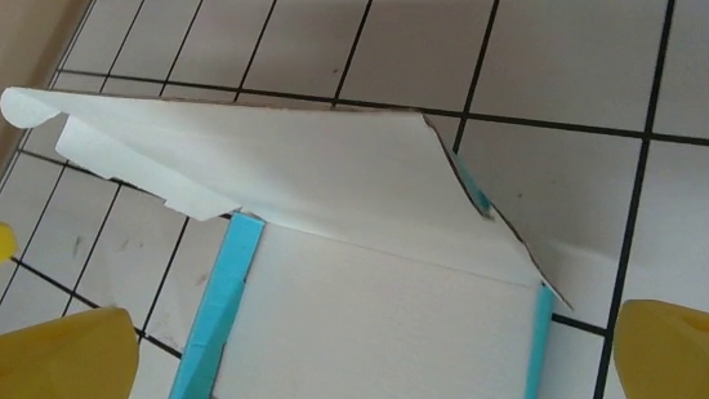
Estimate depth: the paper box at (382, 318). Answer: Its depth is about 11.4 inches.
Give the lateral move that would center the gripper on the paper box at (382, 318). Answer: Maybe 0.4 inches to the right.
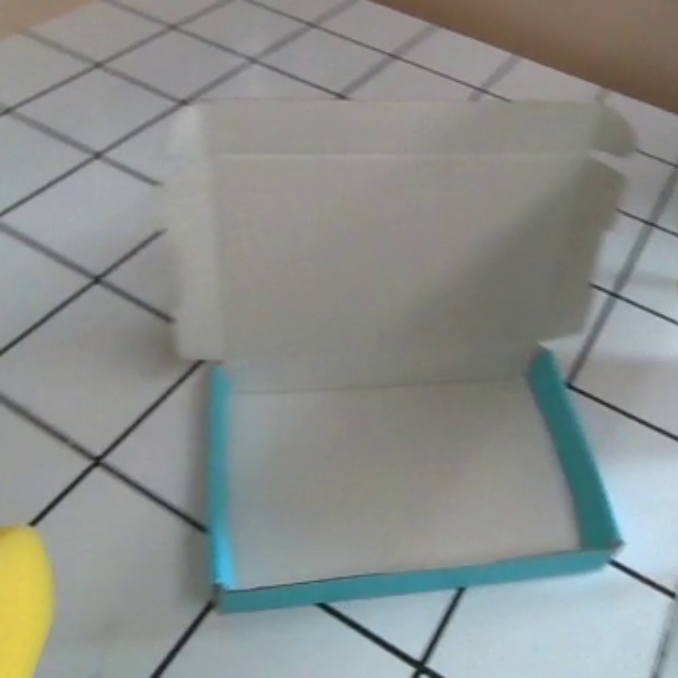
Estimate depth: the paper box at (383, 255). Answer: Its depth is about 15.6 inches.
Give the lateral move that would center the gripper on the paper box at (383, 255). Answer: Maybe 0.5 inches to the left.
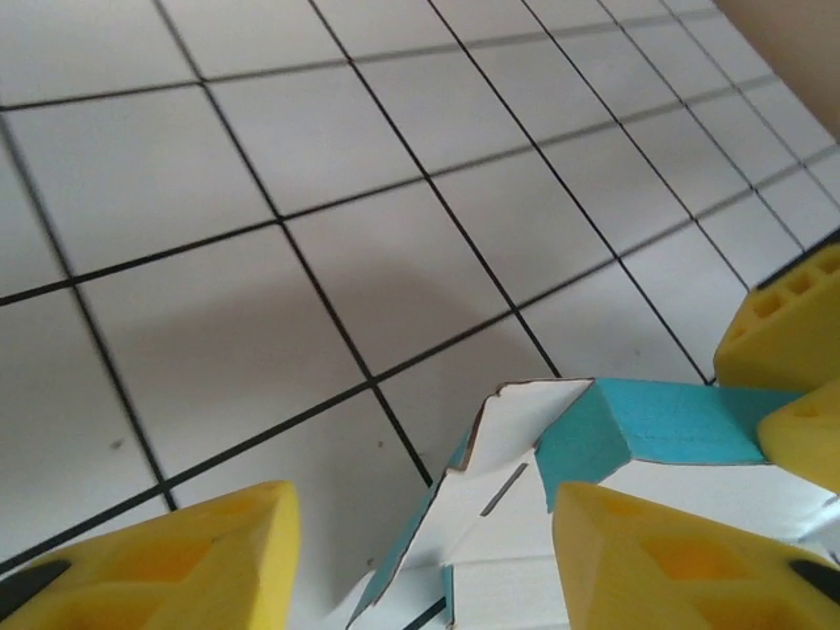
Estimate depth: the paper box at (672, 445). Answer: Its depth is about 5.5 inches.
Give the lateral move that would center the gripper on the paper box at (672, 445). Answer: Maybe 2.7 inches to the right.
